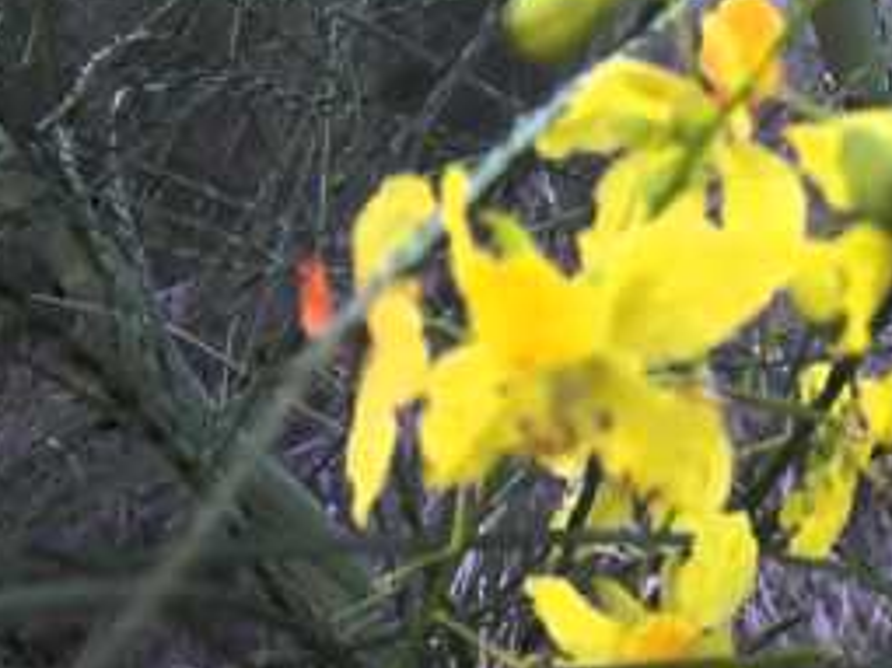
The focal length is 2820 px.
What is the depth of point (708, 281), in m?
0.163
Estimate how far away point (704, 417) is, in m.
0.167
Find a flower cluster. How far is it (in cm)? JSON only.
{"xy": [669, 320], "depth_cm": 16.3}
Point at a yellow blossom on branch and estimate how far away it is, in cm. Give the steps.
Pixel: (386, 337)
Edges: (362, 526), (400, 176)
Span in the image = √((400 − 362)² + (526 − 176)²) = 352 px
True span ≈ 2.2 cm
Depth = focal length × true span / span in the image = 2820 × 2.2 / 352 = 17.6 cm
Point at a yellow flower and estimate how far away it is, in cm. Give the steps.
Pixel: (596, 354)
Edges: (425, 410), (785, 281)
Span in the image = √((785 − 425)² + (410 − 281)²) = 382 px
True span ≈ 2.2 cm
Depth = focal length × true span / span in the image = 2820 × 2.2 / 382 = 16.2 cm
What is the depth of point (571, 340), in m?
0.162
